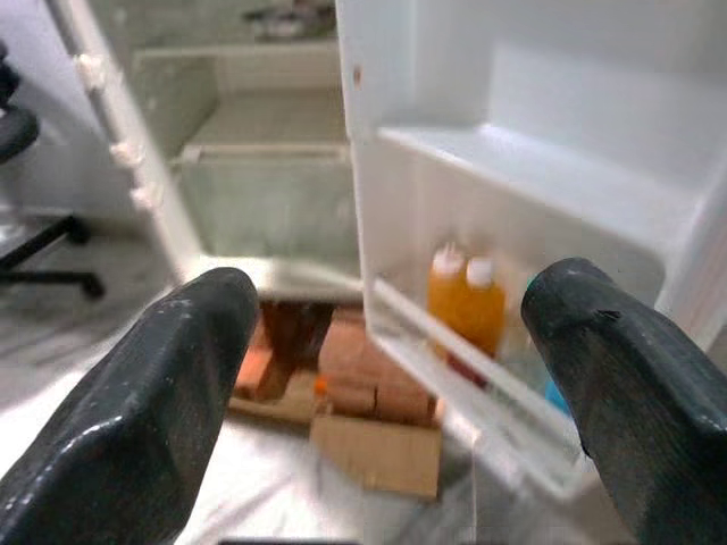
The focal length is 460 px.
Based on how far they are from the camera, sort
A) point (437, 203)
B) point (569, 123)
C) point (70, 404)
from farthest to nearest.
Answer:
point (437, 203)
point (569, 123)
point (70, 404)

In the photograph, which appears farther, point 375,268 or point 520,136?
point 375,268

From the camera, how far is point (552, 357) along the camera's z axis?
9.1 centimetres

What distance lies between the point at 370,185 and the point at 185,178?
428 millimetres

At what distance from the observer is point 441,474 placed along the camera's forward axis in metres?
0.820

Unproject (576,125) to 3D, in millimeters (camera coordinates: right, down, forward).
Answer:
(173, -121, 379)

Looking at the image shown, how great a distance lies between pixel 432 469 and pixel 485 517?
0.111 meters

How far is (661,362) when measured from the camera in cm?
6.3

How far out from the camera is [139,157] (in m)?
0.703

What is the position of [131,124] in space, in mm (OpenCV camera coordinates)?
(-349, -219, 679)

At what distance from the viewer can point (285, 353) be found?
0.990 metres

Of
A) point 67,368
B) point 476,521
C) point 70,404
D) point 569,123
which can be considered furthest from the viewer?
point 67,368

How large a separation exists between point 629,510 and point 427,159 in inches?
17.68

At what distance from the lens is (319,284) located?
2.793 feet

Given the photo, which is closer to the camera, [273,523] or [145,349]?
[145,349]

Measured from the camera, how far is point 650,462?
65 mm

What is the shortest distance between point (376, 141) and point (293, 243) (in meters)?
0.429

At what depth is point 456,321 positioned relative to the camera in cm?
54.4

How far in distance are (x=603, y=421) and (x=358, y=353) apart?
28.92 inches

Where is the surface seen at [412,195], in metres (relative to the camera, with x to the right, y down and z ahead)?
(0.053, -0.088, 0.534)

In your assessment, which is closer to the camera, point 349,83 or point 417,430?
point 349,83

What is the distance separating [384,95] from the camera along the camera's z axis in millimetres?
464

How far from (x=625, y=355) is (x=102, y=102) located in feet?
2.436
